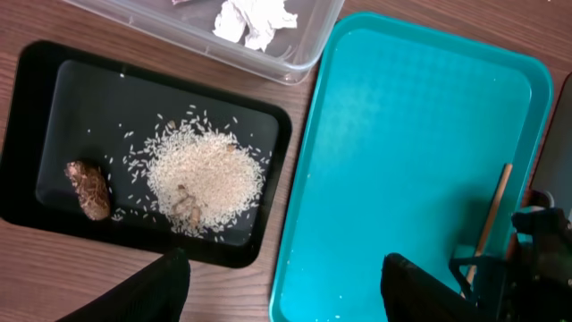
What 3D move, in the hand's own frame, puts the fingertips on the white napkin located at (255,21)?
left: 1.3 inches; up: 2.8 inches; forward: 10.1 inches

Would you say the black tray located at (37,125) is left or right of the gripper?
left

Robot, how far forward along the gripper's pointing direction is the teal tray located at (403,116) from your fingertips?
about 11.1 inches

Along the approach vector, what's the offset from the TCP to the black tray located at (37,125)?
about 8.7 inches

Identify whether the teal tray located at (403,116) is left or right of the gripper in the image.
right

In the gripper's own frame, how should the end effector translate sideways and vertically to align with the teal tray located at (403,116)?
right: 5.8 inches; down: 1.5 inches

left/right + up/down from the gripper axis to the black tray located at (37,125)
left: 10.5 inches; down: 1.1 inches

